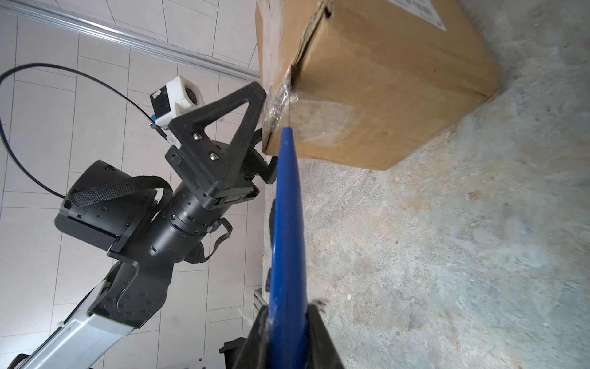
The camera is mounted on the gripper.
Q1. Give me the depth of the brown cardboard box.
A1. 13.6 cm

